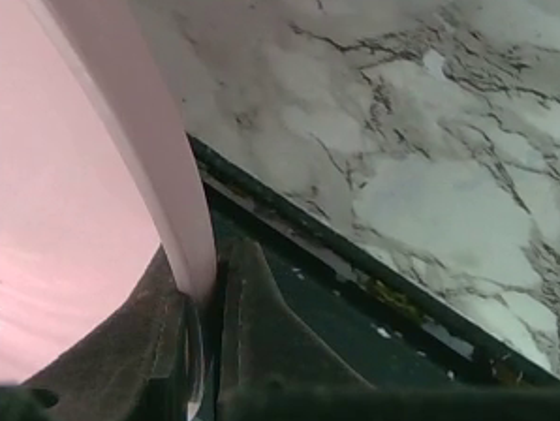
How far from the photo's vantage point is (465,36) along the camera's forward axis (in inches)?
7.43

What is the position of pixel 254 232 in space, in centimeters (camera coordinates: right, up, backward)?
(-1.0, -0.8, -27.6)

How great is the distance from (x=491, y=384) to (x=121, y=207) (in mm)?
154

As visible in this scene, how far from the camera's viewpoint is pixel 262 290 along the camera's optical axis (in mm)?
112

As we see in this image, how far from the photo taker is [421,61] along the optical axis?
7.82 inches

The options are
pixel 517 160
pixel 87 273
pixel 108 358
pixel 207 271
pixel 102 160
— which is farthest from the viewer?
pixel 517 160

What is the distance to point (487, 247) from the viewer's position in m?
0.220

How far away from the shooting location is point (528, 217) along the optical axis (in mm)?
207

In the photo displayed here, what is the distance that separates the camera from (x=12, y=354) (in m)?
0.214

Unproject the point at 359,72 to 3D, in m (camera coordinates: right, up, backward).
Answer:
(0.023, 0.040, -0.211)

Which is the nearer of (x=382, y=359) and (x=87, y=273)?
(x=87, y=273)

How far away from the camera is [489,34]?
0.185 metres

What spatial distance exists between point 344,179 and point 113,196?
0.333 feet

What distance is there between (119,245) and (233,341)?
0.075 metres

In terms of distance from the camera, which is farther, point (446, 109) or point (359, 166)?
point (359, 166)

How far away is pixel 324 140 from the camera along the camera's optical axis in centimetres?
23.1

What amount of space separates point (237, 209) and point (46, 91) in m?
0.141

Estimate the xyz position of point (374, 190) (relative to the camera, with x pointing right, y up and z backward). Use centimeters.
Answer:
(2.9, 0.6, -23.1)

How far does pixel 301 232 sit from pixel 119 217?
11.7 centimetres

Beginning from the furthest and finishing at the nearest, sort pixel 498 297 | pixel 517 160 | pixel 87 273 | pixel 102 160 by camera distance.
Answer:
pixel 498 297 > pixel 517 160 > pixel 87 273 > pixel 102 160

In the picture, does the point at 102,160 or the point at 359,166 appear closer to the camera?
the point at 102,160

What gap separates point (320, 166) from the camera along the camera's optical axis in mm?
238

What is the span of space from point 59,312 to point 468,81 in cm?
12.5
